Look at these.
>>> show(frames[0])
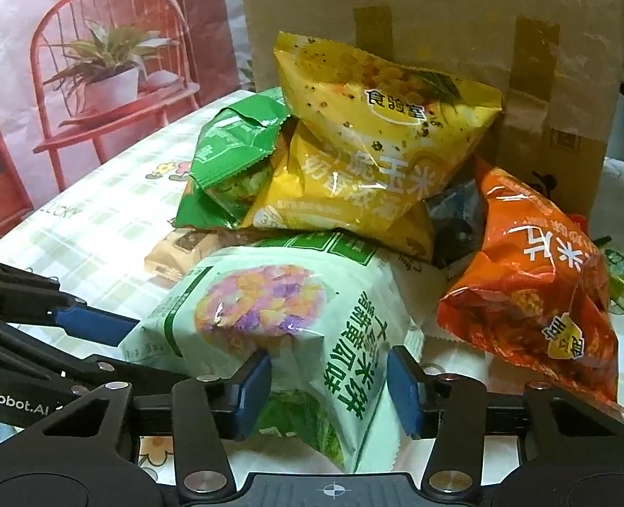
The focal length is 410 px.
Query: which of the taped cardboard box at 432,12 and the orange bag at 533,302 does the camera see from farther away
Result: The taped cardboard box.
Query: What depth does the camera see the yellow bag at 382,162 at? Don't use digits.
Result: Nineteen centimetres.
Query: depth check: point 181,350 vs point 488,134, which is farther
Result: Point 488,134.
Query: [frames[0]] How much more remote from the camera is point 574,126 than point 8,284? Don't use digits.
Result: Seven centimetres.
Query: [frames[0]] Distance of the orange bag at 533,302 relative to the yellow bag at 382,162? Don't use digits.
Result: Ten centimetres.
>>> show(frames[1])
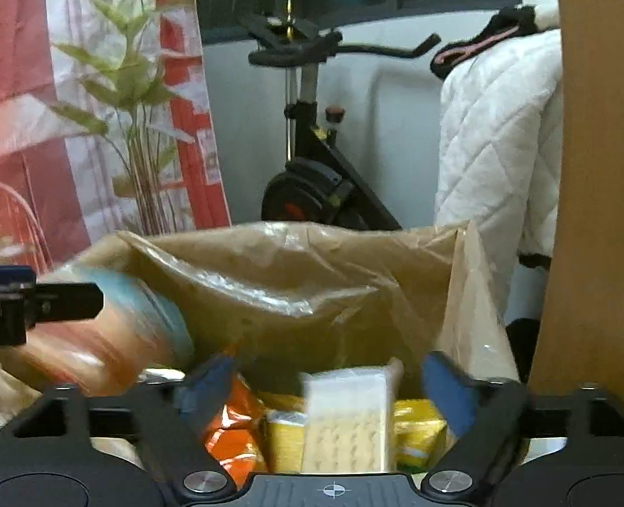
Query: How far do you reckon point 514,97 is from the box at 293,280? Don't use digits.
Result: Forty-six centimetres.
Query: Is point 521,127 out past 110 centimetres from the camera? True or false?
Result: False.
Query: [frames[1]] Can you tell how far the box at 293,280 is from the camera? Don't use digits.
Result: Thirty-one centimetres.
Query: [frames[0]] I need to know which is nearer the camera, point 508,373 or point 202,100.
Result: Point 508,373.
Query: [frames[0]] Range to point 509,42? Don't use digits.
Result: Twenty-two centimetres.
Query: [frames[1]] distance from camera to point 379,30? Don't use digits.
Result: One hundred nineteen centimetres.
